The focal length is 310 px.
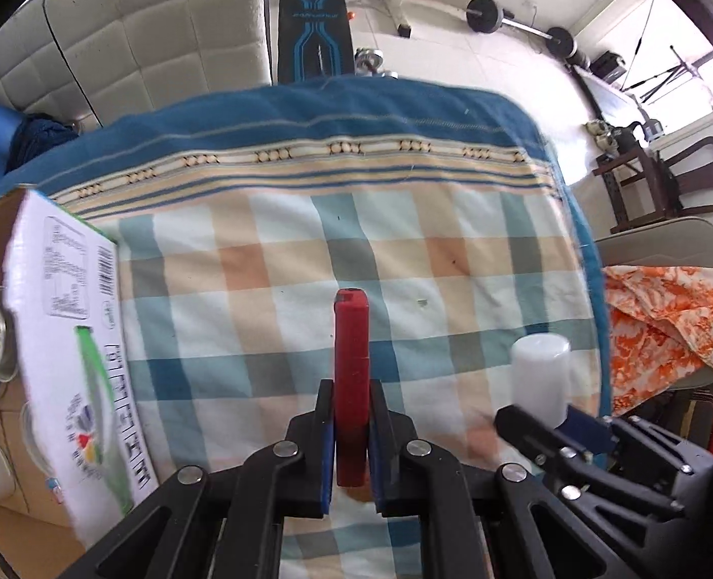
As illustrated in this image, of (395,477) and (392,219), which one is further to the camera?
(392,219)

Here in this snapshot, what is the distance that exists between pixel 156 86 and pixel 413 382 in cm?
68.4

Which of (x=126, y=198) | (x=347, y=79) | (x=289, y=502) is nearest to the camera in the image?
(x=289, y=502)

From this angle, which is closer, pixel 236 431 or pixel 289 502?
pixel 289 502

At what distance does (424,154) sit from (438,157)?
0.036 ft

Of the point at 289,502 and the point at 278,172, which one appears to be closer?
the point at 289,502

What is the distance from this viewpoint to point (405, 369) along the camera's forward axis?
207 millimetres

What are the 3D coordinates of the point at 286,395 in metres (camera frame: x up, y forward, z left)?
(-0.069, 0.190, 0.045)

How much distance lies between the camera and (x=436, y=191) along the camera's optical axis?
21.4 centimetres

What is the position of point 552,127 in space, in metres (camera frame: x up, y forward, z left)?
(0.904, 1.295, -1.081)

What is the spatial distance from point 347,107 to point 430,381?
21.1 centimetres

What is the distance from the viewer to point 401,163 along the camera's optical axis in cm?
21.0

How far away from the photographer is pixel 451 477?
64mm

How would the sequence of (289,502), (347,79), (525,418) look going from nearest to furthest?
(289,502)
(525,418)
(347,79)

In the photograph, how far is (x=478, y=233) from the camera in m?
0.218

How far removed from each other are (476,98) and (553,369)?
0.243m

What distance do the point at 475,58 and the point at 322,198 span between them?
1735mm

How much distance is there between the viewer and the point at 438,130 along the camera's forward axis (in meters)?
0.215

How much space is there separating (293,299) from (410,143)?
0.462ft

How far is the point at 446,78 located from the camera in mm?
1173

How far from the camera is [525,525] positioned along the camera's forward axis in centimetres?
4.6

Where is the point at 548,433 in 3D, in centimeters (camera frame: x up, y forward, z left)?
(-6.3, 11.0, -8.7)

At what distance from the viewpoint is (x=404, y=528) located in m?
0.190
